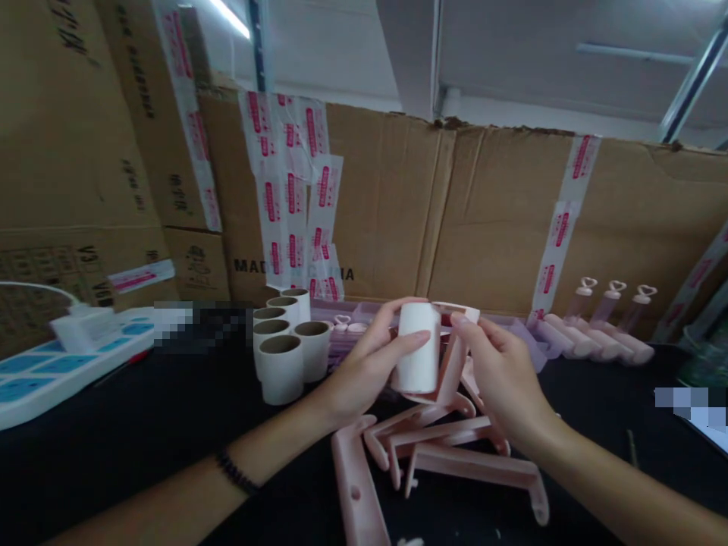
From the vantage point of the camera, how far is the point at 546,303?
45.6cm

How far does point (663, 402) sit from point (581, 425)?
1.129ft

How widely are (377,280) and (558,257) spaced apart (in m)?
0.374

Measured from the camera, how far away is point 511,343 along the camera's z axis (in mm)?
193

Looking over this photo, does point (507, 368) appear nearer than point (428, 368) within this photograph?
Yes

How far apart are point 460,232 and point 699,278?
1.785 feet

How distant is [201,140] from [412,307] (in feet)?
1.578

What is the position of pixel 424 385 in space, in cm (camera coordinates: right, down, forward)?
(5.3, 13.2, 20.8)

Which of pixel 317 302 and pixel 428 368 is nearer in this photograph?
pixel 428 368

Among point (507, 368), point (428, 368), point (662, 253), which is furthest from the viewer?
point (662, 253)

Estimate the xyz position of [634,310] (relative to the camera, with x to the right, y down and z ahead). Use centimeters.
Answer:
(50.7, 9.6, 35.3)

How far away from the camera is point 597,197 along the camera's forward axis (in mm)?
353

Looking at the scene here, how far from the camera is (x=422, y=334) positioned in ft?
0.702

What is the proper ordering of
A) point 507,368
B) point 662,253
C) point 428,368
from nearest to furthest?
point 507,368 < point 428,368 < point 662,253

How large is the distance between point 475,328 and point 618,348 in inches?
16.22

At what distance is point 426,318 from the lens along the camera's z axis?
0.231 meters

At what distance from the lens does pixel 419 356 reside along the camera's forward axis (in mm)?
216

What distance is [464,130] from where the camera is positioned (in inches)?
14.66

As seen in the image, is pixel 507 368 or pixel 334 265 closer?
pixel 507 368

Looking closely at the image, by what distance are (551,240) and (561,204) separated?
8.9 cm

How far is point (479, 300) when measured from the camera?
486 mm

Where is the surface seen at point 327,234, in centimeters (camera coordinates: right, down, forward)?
(-6.1, -9.5, 49.7)

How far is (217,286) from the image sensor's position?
59.7 centimetres
